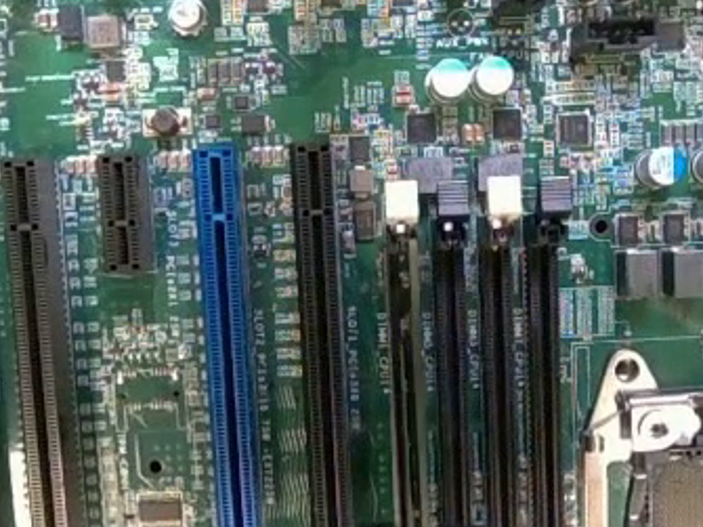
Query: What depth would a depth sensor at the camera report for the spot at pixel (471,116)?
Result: 18.4 cm.
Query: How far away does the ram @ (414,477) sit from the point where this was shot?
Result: 18.5 cm.
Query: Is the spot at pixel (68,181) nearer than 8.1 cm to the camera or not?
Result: No.
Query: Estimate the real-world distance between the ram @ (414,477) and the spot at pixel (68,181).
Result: 10.2 cm.
